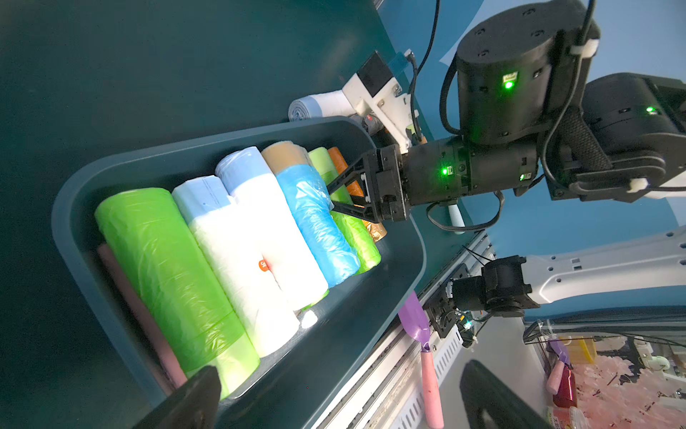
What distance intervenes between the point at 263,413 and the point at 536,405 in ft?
2.431

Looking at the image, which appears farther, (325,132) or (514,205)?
(514,205)

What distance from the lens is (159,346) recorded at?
0.589ft

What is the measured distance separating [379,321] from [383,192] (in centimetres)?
14.5

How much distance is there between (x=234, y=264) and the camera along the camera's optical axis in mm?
189

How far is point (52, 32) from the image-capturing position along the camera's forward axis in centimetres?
22.5

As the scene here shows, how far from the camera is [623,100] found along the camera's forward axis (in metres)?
0.164

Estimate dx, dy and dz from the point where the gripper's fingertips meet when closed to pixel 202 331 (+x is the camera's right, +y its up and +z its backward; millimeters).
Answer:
(-91, -12, -66)

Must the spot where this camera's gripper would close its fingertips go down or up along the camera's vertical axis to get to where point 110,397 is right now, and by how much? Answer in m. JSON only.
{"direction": "down", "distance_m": 0.070}

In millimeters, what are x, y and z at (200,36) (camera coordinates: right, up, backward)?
(-181, 238, -315)

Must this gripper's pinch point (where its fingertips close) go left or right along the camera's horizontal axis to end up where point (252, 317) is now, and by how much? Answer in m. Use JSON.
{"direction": "left", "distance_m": 0.068}

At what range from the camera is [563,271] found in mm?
365

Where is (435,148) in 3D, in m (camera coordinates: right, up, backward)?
(0.091, 0.073, -0.227)

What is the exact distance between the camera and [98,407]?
0.596ft

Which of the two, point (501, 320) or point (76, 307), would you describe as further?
point (501, 320)

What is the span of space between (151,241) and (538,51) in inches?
10.50

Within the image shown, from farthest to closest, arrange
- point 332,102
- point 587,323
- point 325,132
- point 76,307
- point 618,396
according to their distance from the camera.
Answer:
1. point 618,396
2. point 587,323
3. point 332,102
4. point 325,132
5. point 76,307

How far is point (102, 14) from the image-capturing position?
25.3 cm

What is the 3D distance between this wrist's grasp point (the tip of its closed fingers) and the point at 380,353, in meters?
0.295

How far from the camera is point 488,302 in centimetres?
43.2

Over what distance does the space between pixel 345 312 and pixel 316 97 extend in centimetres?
29.6

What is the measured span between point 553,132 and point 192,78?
0.367 m

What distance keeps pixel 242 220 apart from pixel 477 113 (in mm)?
203

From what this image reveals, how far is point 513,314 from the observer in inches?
16.00

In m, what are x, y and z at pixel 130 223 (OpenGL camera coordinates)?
(-0.134, 0.005, -0.155)

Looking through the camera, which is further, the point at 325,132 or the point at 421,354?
the point at 421,354

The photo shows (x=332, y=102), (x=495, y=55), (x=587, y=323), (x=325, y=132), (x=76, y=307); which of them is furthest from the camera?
(x=587, y=323)
